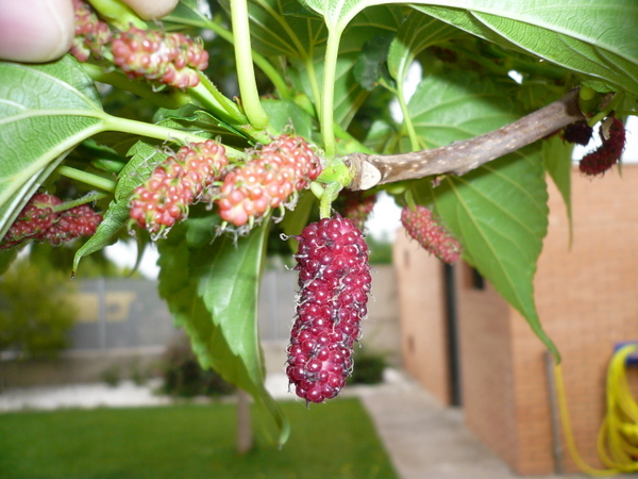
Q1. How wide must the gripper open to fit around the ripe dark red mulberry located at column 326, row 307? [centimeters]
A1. Around 1.1cm, I'd say.

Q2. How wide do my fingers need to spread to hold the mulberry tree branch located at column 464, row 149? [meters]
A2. roughly 0.005m

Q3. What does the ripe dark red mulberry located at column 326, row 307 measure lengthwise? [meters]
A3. I'd say 0.030m.

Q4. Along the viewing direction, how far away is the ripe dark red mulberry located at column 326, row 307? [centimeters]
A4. I'd estimate 14.0cm.

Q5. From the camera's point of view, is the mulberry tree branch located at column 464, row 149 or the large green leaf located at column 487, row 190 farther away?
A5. The large green leaf sits farther back.

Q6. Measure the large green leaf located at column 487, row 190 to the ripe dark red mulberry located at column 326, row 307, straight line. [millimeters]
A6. Approximately 77mm.

